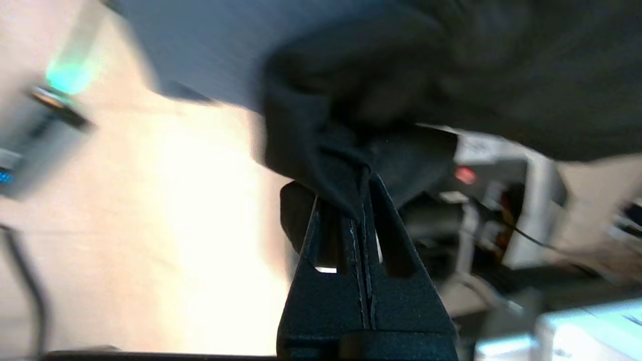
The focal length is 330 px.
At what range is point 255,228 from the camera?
84.5cm

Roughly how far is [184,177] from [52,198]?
0.282 meters

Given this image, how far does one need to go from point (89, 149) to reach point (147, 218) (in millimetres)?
198

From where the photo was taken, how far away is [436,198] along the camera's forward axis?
0.644 metres

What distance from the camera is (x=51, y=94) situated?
2.003 feet

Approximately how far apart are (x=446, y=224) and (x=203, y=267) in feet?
2.028

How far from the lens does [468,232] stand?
0.675m

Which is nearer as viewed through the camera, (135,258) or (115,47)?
(115,47)

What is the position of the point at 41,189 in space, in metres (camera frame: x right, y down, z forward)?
(-0.602, 0.010, 0.696)

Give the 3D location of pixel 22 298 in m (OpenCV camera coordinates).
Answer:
(-0.729, 0.277, 0.790)

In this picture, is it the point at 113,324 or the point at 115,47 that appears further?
the point at 113,324

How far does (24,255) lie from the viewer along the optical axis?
2.467ft

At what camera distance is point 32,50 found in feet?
1.892

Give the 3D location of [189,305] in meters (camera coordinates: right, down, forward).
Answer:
(-0.363, 0.335, 0.898)

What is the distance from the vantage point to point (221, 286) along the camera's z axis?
2.941ft

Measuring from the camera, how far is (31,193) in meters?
0.696

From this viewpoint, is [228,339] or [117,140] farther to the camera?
[228,339]

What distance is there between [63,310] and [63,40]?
25.94 inches

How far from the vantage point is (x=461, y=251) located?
68.1 cm

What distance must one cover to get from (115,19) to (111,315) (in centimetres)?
72.7

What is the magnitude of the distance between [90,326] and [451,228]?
0.948 m
